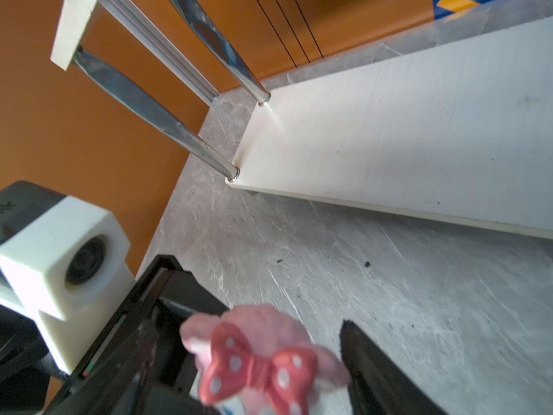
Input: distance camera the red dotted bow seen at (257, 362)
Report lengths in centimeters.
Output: 8.6 cm.
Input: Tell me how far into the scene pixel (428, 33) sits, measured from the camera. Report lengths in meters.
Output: 0.394 m.
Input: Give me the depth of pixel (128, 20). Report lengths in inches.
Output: 22.2 in.
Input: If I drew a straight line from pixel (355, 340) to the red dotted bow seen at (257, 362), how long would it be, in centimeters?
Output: 3.6 cm.
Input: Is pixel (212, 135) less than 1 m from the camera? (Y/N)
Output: Y.
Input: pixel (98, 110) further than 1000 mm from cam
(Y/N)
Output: N.
